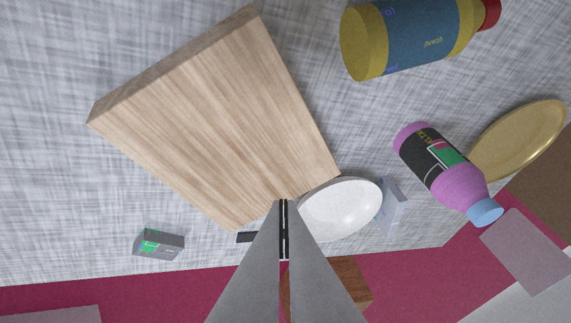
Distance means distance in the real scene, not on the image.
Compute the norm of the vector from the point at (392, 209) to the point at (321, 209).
10 centimeters
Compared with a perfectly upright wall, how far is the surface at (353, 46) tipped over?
0 degrees
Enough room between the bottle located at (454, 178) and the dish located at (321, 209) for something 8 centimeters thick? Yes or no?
No
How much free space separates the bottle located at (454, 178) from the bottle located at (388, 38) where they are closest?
10 centimeters
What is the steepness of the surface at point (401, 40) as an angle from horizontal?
18 degrees
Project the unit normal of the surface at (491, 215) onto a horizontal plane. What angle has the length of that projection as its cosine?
90 degrees
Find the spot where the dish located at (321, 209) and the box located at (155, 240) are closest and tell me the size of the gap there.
14 centimeters
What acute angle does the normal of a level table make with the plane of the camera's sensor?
46 degrees
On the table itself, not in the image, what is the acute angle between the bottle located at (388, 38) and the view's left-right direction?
8 degrees
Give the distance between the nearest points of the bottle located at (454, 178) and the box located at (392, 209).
4 centimeters
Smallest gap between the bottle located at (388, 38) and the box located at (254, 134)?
5 centimeters
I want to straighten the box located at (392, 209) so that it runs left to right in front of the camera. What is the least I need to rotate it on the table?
87 degrees
